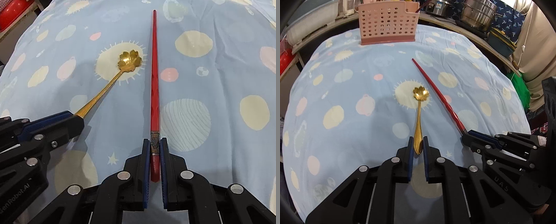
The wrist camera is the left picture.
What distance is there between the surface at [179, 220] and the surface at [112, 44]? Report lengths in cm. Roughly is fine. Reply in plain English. A straight line from the surface at [179, 220] to the surface at [112, 44] would be 22 cm long.
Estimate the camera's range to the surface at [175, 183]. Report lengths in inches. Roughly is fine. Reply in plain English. The depth of the surface at [175, 183] is 3 in.
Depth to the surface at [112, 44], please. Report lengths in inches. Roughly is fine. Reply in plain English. The range from the camera to the surface at [112, 44] is 8 in.
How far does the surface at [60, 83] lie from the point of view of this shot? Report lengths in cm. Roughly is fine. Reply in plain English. From the lens, the surface at [60, 83] is about 20 cm away.
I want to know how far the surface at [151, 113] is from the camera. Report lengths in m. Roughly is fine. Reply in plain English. The surface at [151, 113] is at a depth of 0.14 m.
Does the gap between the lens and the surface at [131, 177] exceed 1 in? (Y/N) Y
